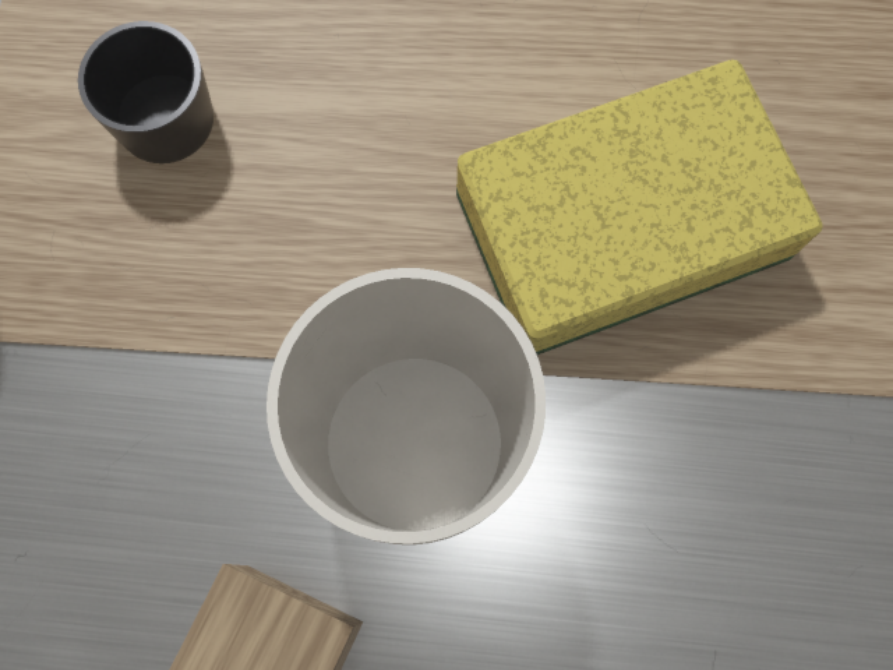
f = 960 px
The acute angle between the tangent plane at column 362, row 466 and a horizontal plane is 0°.
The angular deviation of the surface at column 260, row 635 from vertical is 90°.
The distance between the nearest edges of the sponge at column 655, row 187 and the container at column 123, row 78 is 9.2 centimeters.
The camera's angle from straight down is 14°.
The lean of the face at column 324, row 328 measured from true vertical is 1°.
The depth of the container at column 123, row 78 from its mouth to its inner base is 2.9 centimeters.
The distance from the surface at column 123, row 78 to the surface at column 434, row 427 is 17.2 centimeters.
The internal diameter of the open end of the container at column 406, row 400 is 6.7 centimeters.
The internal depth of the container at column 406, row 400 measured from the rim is 7.9 centimeters.
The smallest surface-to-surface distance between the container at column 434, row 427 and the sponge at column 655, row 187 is 1.4 centimeters.
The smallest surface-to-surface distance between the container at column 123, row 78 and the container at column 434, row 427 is 9.8 centimeters.
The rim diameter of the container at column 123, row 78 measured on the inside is 3.8 centimeters.
